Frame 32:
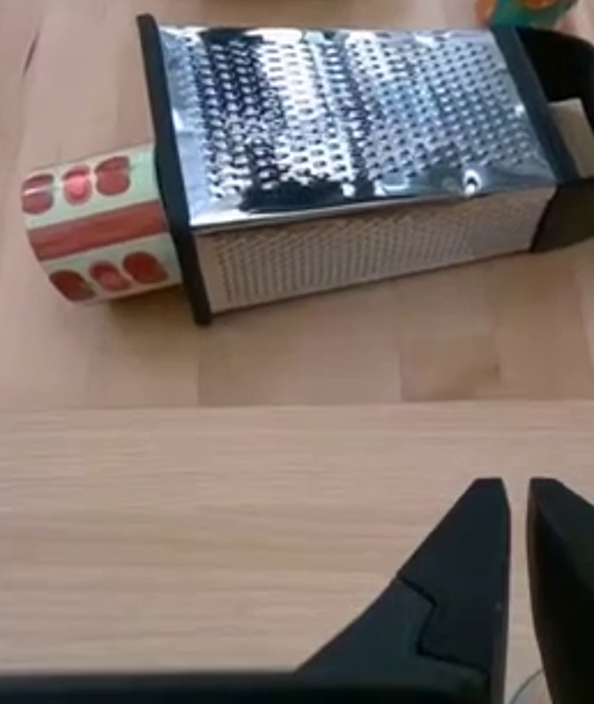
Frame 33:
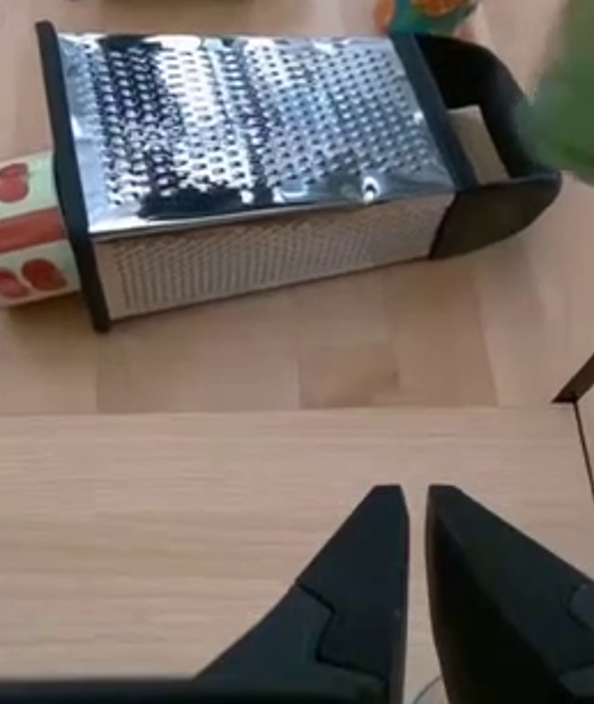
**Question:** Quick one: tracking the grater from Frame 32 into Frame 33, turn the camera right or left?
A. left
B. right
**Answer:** A

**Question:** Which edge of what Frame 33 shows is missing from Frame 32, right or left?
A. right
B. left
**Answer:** A

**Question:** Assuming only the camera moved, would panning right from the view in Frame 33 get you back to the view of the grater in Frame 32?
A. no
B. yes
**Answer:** A

